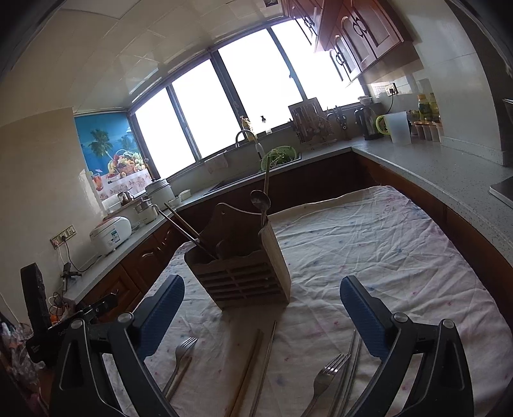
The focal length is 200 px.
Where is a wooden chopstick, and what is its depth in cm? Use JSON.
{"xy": [246, 371], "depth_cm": 21.8}
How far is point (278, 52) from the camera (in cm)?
147.5
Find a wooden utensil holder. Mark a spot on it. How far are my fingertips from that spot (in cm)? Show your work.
Where the fingertips would meet: pixel (262, 274), depth ≈ 12.9 cm
Wooden utensil holder: pixel (252, 272), depth ≈ 30.2 cm
Forward = object depth - fingertip depth = 30.2 - 12.9 = 17.3 cm
Right of the fingertips ≈ -1.5 cm
Down from the fingertips ≈ 4.6 cm
Total distance = √(forward² + right² + down²) = √(17.3² + (-1.5)² + 4.6²) = 18.0 cm
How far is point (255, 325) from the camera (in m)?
0.30
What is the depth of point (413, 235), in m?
0.30
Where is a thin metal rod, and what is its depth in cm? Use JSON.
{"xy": [268, 353], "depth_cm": 23.7}
